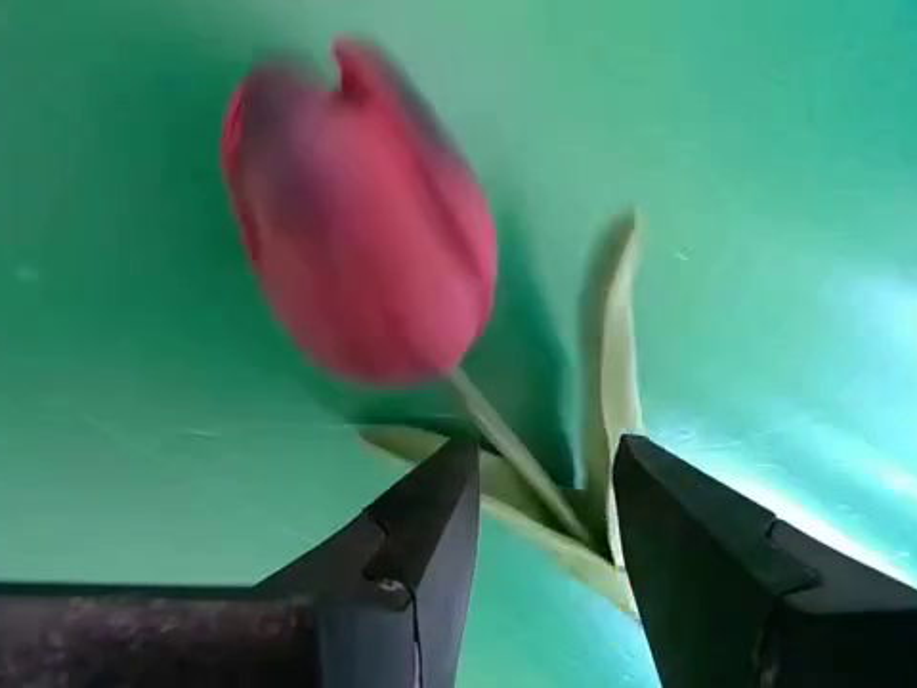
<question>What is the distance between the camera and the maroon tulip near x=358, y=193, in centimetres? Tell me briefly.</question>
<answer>Looking through the camera, the maroon tulip near x=358, y=193 is about 9.1 centimetres away.</answer>
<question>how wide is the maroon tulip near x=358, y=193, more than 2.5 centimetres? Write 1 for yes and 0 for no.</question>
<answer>1</answer>
